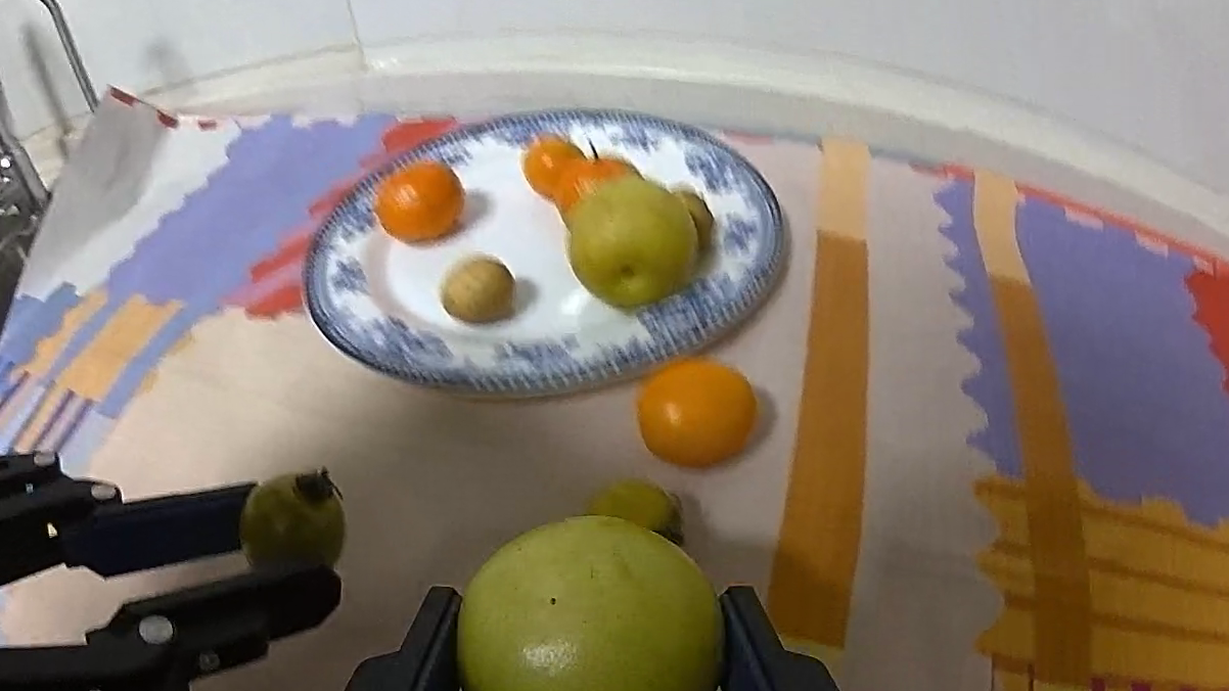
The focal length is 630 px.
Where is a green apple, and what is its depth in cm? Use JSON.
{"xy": [589, 635], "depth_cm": 9.1}
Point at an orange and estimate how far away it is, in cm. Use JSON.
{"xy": [696, 409], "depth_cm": 18.1}
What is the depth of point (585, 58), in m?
0.326
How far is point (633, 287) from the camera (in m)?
0.226
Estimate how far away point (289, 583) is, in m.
0.122
